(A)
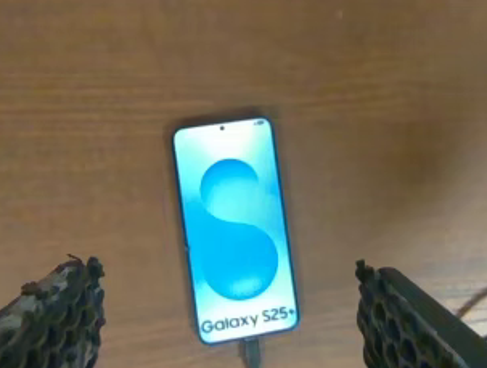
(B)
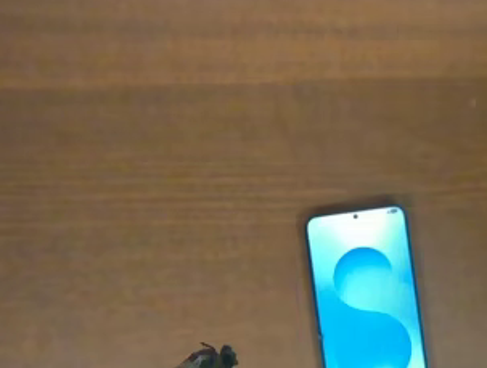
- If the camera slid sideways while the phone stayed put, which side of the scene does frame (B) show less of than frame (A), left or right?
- right
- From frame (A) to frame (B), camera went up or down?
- up
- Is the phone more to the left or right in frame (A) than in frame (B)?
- left
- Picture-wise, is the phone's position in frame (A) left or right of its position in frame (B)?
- left
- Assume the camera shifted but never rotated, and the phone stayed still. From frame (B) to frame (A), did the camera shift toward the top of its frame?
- no
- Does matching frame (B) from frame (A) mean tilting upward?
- yes
